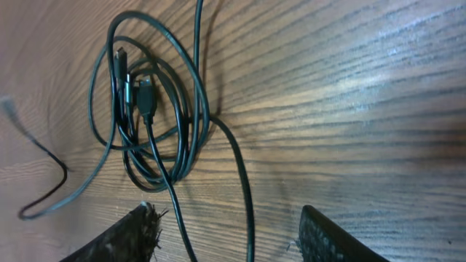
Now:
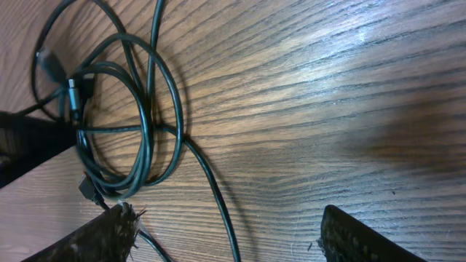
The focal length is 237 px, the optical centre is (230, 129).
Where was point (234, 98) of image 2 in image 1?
[285, 129]
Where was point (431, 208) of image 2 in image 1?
out of view
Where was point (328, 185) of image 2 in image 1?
[375, 224]
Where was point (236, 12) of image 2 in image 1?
[295, 50]
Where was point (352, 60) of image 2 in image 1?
[412, 106]
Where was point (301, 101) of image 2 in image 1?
[354, 140]
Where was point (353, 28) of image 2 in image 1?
[416, 77]
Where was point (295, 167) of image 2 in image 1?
[342, 201]
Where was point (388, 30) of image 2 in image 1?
[454, 82]
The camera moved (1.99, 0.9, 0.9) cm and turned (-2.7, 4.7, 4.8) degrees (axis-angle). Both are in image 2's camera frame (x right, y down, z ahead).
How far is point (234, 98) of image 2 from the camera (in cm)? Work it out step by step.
Match in image 1: (285, 129)
Lens distortion: small
With the camera's turn undone = (285, 129) rotated by (2.7, -4.7, -4.8) degrees = (264, 114)
Shift in x = 264 − 234 = 30 px
Pixels from centre = 264 − 230 = 34 px
Depth = (focal length × move right − pixels from centre × move ahead) ÷ shift = (237 × 1.99 − 34 × 0.9) ÷ 30 = (471.63 − 30.6) ÷ 30 = 441.03 ÷ 30 = 14.7 cm
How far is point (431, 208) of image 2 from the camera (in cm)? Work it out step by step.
Match in image 1: out of view, so can't triangulate
Depth by eye ≈ 10.7 cm
